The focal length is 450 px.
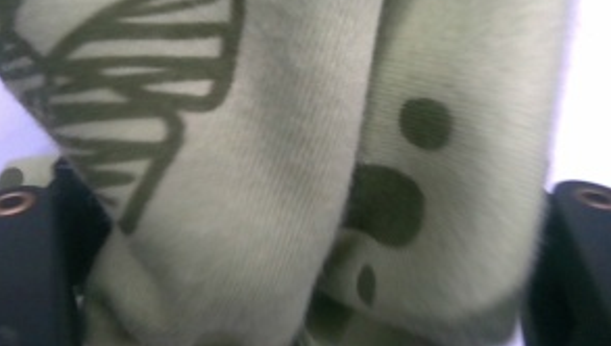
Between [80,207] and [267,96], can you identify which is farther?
[80,207]

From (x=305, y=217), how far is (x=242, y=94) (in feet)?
0.066

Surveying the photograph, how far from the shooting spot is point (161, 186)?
6.2 centimetres

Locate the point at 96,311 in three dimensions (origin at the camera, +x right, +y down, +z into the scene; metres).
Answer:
(-0.035, 0.023, 0.074)

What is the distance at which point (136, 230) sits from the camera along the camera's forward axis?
6.4 centimetres

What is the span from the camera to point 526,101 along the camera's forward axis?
0.210 feet

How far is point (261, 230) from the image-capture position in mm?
66

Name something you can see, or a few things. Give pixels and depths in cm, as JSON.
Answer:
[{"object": "pale green cloth", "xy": [284, 140], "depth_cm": 6.2}]

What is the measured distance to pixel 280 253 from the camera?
6.7cm

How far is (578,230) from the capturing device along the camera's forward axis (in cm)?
7.2

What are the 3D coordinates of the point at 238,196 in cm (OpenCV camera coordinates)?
(-1.0, 0.3, 6.4)

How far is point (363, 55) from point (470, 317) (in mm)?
43

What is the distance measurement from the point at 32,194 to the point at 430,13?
7.1 cm

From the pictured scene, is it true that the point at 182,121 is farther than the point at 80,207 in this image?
No

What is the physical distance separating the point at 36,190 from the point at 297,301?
0.050 meters

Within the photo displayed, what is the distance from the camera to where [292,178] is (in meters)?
0.064

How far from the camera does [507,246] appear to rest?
7.0 cm
